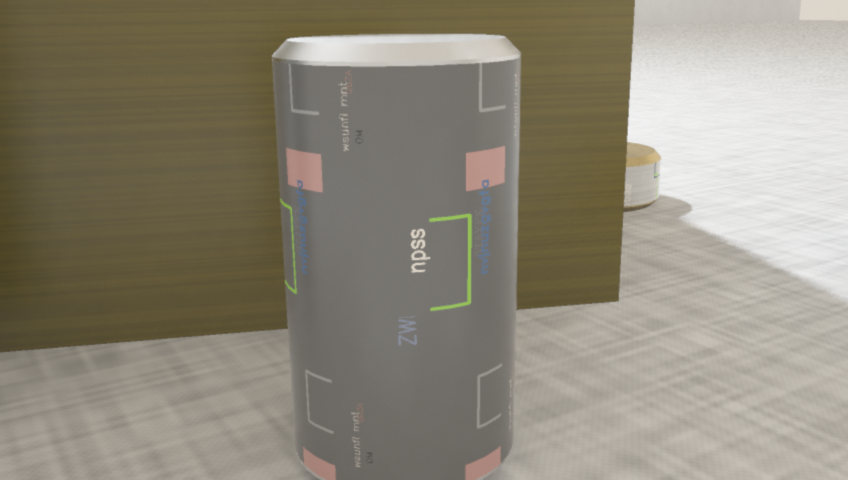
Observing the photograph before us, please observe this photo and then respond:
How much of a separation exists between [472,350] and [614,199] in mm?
169

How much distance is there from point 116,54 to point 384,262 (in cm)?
16.5

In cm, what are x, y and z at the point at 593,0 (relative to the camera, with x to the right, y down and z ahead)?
(6.9, -9.7, 34.1)

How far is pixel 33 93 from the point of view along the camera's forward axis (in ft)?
1.016

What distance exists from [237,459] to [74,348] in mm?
120

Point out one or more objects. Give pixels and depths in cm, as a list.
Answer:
- can (400, 251): 20.6 cm

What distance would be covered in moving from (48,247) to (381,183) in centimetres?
18.4

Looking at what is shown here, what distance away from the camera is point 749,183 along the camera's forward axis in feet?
2.029

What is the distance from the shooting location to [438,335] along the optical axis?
21.4 centimetres

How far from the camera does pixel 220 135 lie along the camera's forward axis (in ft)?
1.072

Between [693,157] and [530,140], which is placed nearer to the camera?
[530,140]

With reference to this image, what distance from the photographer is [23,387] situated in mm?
302

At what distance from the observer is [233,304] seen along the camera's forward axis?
1.134ft

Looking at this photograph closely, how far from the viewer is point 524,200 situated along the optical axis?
0.359 meters

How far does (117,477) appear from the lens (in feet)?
0.799

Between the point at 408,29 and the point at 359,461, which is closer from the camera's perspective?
the point at 359,461

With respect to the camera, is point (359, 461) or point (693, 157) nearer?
point (359, 461)

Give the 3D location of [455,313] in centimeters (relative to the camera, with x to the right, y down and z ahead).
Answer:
(0.8, 1.9, 21.4)
